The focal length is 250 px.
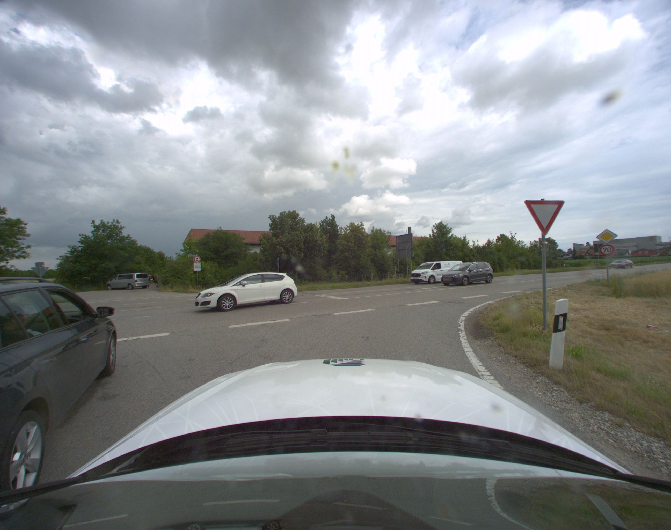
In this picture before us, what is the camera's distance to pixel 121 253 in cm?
3210

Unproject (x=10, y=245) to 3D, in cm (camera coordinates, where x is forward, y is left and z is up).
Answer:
(1844, 2424, 127)

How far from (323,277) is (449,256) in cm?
2029

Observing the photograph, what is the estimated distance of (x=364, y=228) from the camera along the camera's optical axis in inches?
1303

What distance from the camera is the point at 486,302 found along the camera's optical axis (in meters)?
9.35

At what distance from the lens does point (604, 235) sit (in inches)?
541

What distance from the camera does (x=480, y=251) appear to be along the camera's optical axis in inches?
1623

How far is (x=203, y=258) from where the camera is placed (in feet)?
95.5

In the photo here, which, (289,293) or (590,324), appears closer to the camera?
(590,324)

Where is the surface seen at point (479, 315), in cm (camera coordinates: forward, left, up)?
(710, -393, -144)

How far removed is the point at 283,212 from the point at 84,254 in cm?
2820

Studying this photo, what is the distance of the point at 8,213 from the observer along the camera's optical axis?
19274mm

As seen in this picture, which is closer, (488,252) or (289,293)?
(289,293)

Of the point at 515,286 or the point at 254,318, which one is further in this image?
the point at 515,286

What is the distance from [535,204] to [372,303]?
6085 mm

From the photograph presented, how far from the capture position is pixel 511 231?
152ft

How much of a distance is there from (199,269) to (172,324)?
1907 centimetres

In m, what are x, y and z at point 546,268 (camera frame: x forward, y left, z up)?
(40.40, -33.26, -0.78)

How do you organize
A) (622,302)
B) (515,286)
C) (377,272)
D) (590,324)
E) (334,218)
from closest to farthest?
(590,324)
(622,302)
(515,286)
(377,272)
(334,218)

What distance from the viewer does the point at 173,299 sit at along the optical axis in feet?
52.3

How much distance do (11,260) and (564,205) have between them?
105 feet

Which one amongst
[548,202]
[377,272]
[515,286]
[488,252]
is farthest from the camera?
[488,252]

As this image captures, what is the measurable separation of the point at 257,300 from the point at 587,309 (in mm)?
11126
